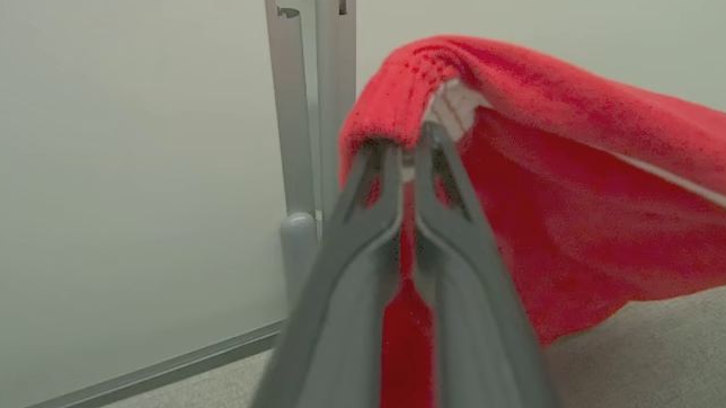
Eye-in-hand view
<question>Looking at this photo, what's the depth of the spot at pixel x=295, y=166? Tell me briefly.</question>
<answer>Close to 57.3 cm.</answer>
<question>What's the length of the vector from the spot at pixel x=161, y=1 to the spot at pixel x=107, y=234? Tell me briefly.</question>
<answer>Best guess: 23.3 cm.</answer>
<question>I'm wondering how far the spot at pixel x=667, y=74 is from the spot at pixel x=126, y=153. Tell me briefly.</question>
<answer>Approximately 64.9 cm.</answer>
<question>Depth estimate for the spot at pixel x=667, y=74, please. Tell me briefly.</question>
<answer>68.0 cm, roughly.</answer>
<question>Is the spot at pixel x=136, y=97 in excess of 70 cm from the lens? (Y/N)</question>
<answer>N</answer>
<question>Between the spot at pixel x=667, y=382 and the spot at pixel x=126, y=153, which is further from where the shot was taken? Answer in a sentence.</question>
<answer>That would be the spot at pixel x=126, y=153.</answer>
